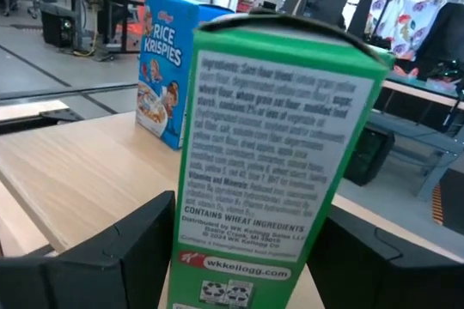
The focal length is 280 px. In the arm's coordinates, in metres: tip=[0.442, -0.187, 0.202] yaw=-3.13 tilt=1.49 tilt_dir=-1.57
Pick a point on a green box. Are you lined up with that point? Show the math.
Green box: pixel (286, 84)
Where the gripper would land, going straight down: (213, 303)
Offset right in the image ≈ -0.001 m
Offset up in the image ≈ -0.026 m (measured parallel to the ground, though from here the point appears above the landing spot)
Image right, in the arm's axes = (cos(yaw), sin(yaw)) = (cos(-3.13), sin(-3.13)) = (-1.000, -0.012)
Image up, in the arm's axes = (-sin(yaw), cos(yaw)) = (0.012, -1.000)
Move = offset right · image right + offset up · image up = -0.001 · (-1.000, -0.012) + (-0.026) · (0.012, -1.000) = (0.001, 0.026) m
Goal = tip + move = (0.442, -0.187) + (0.001, 0.026) = (0.443, -0.161) m
Length of the move = √(0.001² + 0.026²) = 0.026 m
Lined up (within 0.02 m)? 0.026 ≥ 0.02, so no
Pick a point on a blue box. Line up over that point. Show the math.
Blue box: pixel (174, 16)
Where the gripper would land, going straight down: (213, 303)
Offset right in the image ≈ -0.049 m
Offset up in the image ≈ 0.155 m
Image right, in the arm's axes = (cos(yaw), sin(yaw)) = (cos(-3.13), sin(-3.13)) = (-1.000, -0.012)
Image up, in the arm's axes = (-sin(yaw), cos(yaw)) = (0.012, -1.000)
Move = offset right · image right + offset up · image up = -0.049 · (-1.000, -0.012) + 0.155 · (0.012, -1.000) = (0.051, -0.154) m
Goal = tip + move = (0.442, -0.187) + (0.051, -0.154) = (0.493, -0.341) m
Length of the move = √(0.051² + (-0.154)²) = 0.162 m
Already lined up (within 0.02 m)? 0.162 ≥ 0.02, so no
